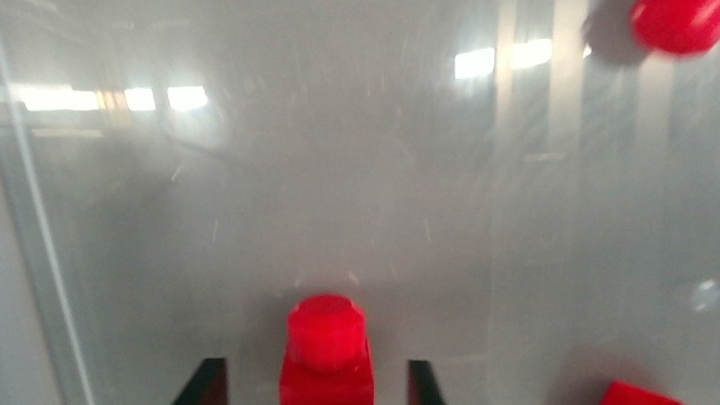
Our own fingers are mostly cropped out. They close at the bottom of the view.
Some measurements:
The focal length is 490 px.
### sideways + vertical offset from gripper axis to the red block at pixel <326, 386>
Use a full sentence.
Centering the claw on the red block at pixel <326, 386> means moving it 0.004m right and 0.010m up.

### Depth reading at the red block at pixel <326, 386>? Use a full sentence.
Relative to the camera, the red block at pixel <326, 386> sits at a depth of 0.154m.

